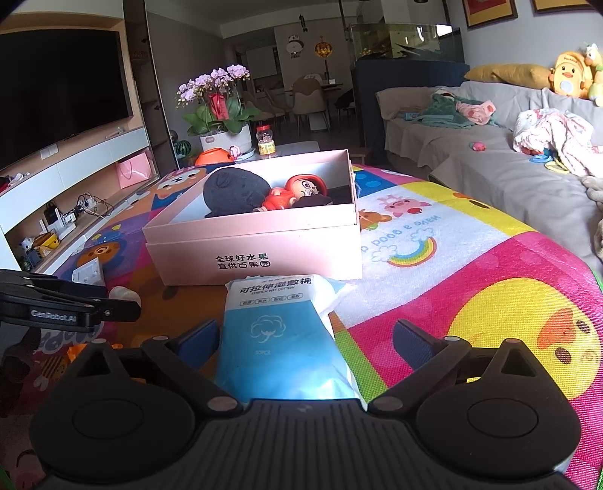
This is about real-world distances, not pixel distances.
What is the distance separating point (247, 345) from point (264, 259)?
106 millimetres

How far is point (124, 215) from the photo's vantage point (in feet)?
1.531

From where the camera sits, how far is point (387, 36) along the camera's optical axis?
5.929 feet

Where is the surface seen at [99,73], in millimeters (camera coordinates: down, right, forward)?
(-1524, -1733, 1506)

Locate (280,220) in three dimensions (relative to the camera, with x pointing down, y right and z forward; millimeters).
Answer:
(-26, -18, 212)

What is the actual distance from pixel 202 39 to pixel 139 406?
5.156m

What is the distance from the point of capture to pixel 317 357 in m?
0.124

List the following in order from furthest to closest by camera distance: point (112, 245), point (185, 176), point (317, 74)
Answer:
1. point (317, 74)
2. point (185, 176)
3. point (112, 245)

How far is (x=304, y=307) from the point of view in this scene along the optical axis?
5.92 inches

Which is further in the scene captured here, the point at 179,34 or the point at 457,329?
the point at 179,34

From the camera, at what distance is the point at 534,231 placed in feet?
0.776

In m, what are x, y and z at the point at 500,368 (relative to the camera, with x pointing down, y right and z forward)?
(0.033, 0.056, 0.061)

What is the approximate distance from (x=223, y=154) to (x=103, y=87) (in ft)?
6.152

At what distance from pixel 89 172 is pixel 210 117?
1.211 meters

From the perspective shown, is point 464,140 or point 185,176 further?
point 464,140

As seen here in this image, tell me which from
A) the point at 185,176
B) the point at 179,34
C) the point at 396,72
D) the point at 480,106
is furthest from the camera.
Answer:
the point at 179,34

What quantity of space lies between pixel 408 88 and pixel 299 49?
3.991 m

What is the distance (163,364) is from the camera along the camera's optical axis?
0.070m

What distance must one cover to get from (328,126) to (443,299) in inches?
159.96

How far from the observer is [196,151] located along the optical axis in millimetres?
3166

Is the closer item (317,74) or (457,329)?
(457,329)

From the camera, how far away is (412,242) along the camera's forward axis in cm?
25.9

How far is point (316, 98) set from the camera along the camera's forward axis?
344.9 cm
